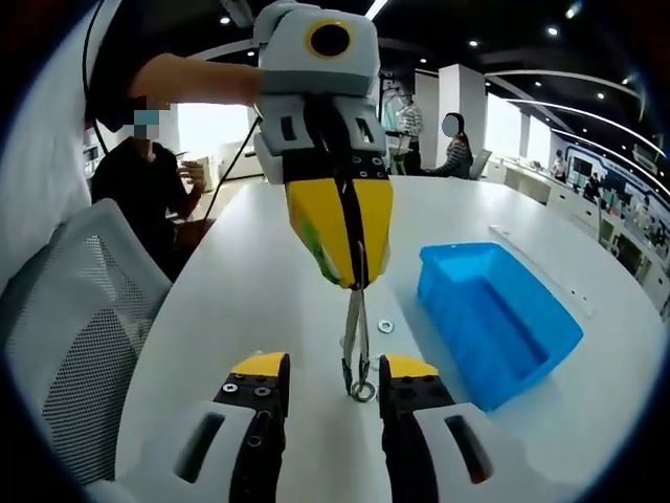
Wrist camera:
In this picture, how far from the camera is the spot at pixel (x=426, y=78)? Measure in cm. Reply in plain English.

About 313.7 cm from the camera.

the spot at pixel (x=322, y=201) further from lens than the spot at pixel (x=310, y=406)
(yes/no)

no

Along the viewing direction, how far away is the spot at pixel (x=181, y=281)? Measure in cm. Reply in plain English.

The camera is 25.0 cm from the spot at pixel (x=181, y=281).

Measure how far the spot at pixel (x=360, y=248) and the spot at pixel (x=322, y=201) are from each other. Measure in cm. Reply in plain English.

2.5 cm or so.

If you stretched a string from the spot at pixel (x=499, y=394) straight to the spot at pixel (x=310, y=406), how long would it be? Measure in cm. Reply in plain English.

Just about 13.3 cm.

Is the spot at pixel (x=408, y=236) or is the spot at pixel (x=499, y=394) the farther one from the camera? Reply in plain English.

The spot at pixel (x=408, y=236) is further.

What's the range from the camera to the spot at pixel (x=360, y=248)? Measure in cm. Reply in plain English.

It's 9.0 cm away.

